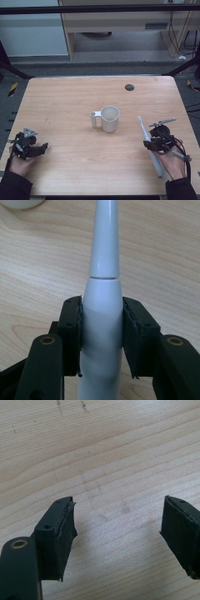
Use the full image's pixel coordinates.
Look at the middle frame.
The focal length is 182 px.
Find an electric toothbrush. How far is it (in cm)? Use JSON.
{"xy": [105, 283], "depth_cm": 8.7}
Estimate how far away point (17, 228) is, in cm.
19.7
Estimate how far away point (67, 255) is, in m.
0.184
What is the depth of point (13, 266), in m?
0.187
